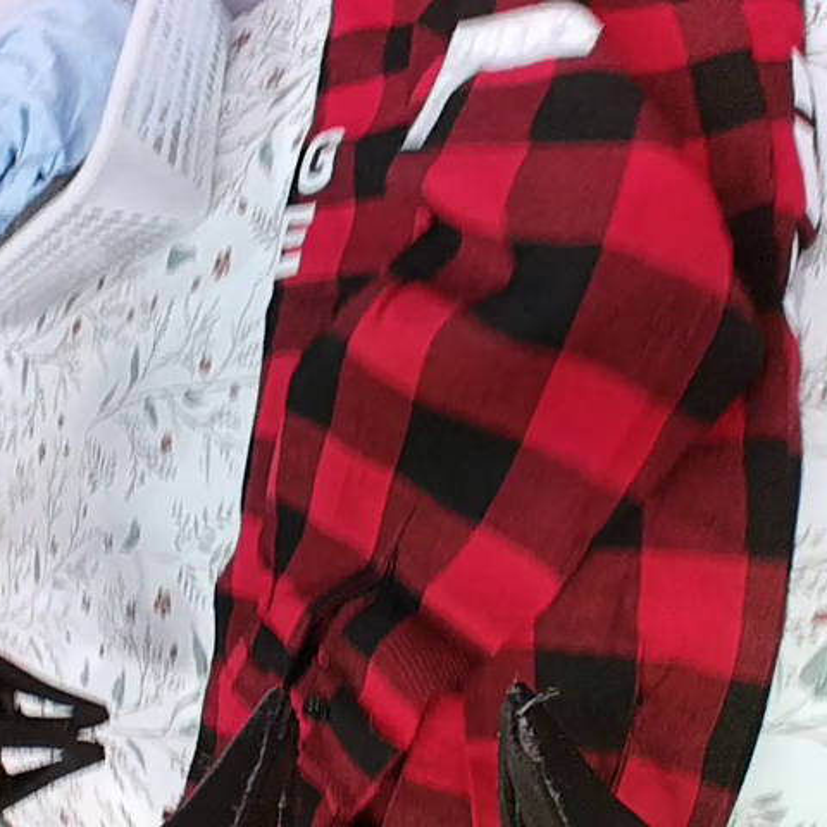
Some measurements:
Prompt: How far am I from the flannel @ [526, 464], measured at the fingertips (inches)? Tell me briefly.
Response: Distance is 4.6 in.

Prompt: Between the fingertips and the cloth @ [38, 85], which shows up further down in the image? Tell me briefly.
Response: In the image, the fingertips appear further down.

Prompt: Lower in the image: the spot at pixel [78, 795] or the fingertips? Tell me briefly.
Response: In the image, the spot at pixel [78, 795] appears lower than the fingertips.

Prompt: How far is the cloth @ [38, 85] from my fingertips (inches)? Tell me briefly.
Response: About 16.9 in straight-line.

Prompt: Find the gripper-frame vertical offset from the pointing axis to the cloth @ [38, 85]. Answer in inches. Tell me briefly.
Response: Shift 6.2 in up.

